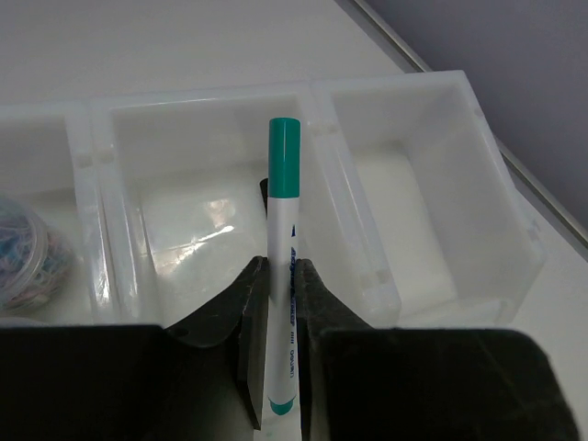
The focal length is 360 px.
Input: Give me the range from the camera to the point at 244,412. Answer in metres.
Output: 0.081 m
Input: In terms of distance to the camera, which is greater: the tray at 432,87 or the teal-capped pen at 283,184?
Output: the tray
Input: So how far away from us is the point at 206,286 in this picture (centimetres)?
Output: 23.5 cm
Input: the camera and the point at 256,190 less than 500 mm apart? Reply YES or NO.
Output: YES
